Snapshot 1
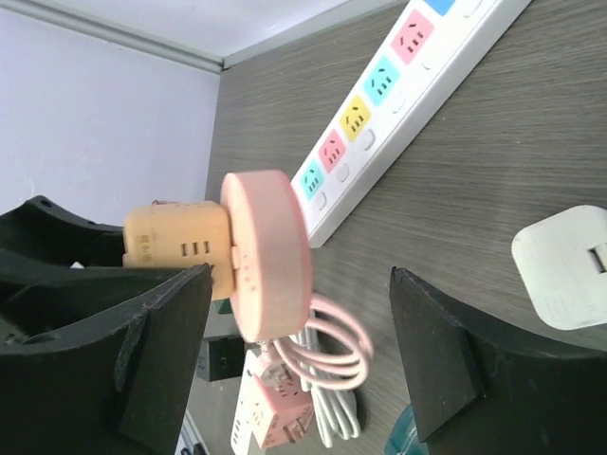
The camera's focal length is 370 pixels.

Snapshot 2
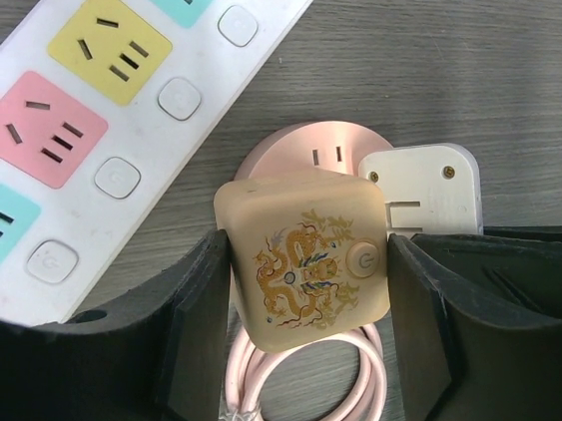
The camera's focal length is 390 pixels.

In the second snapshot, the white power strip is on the left.
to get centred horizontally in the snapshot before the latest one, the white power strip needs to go left.
